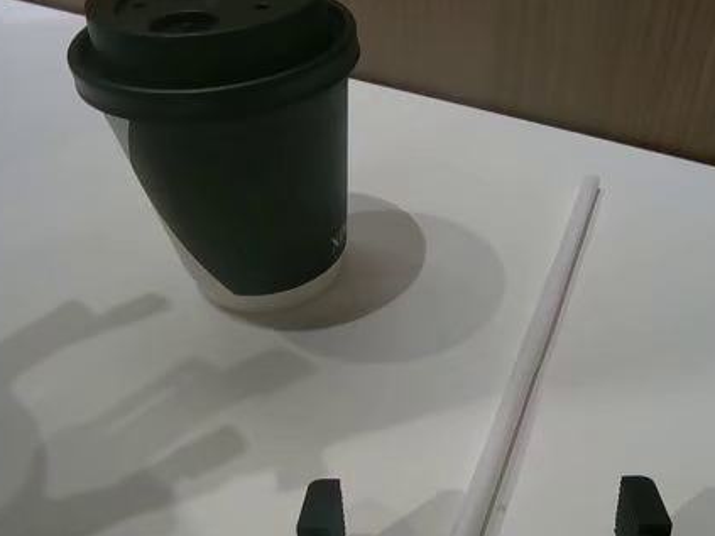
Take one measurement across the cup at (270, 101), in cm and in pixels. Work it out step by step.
True size ≈ 8.2 cm
Opposite edges: (141, 182), (359, 46)
Size in the image = √((359 - 141)² + (182 - 46)²) = 257 px
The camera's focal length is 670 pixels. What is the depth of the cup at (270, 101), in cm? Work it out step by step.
Depth = focal length · true size / size in the image = 670 · 8.2 / 257 = 21.4 cm
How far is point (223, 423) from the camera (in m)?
0.225
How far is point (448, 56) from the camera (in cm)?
37.4
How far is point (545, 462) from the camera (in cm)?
21.4
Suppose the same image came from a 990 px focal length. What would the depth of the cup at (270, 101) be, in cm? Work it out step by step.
Depth = focal length · true size / size in the image = 990 · 8.2 / 257 = 31.6 cm
